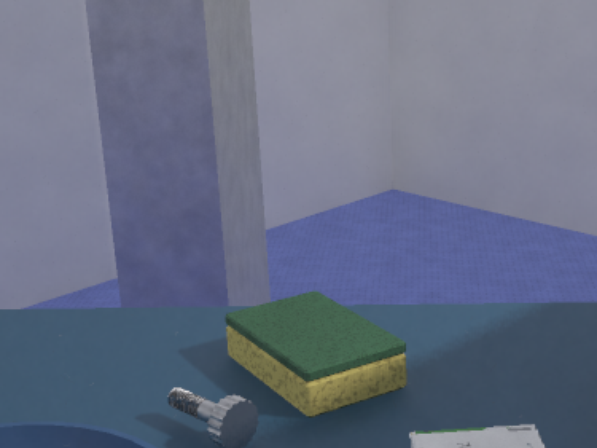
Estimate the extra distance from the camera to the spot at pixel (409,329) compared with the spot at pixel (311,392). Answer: Around 9.9 centimetres.
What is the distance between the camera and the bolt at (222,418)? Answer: Around 47.7 centimetres.
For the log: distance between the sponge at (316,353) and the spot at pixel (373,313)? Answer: Around 11.5 centimetres.
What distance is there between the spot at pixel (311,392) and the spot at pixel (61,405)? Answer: Around 13.0 centimetres.
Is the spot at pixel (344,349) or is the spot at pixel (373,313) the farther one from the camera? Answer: The spot at pixel (373,313).
